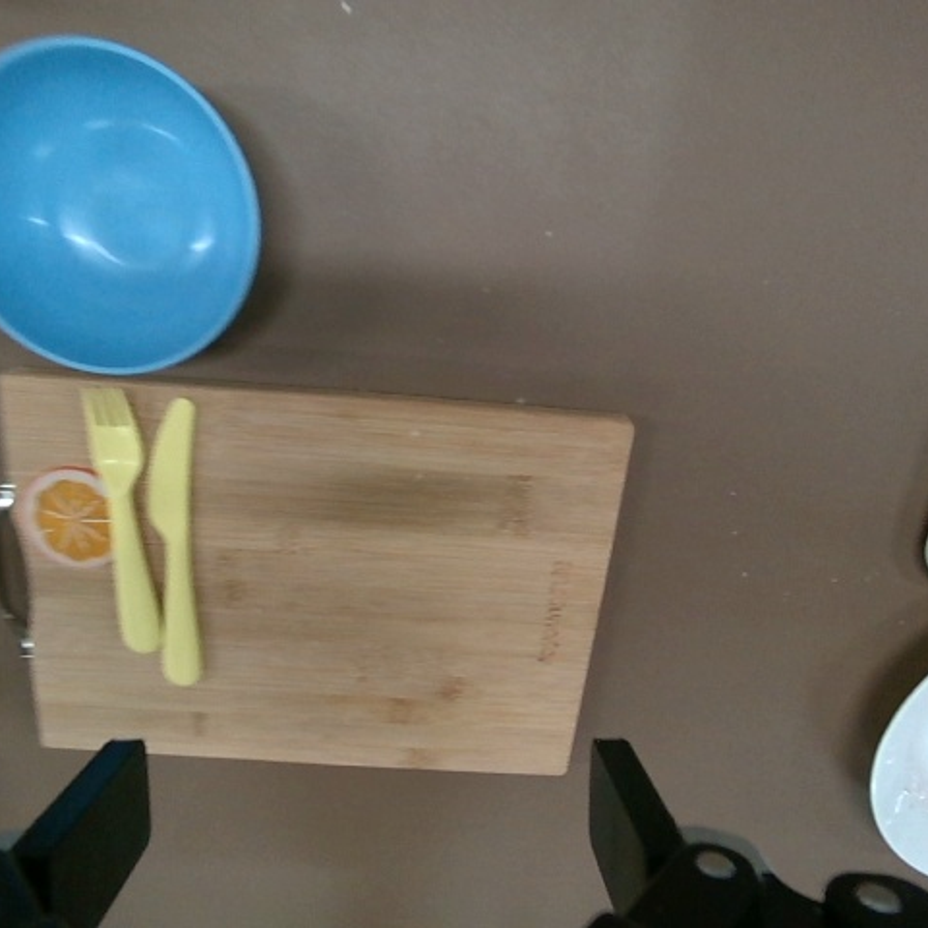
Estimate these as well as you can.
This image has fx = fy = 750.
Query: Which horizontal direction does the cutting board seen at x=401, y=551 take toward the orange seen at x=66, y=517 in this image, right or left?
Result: Left
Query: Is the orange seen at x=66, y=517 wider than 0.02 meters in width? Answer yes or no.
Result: Yes
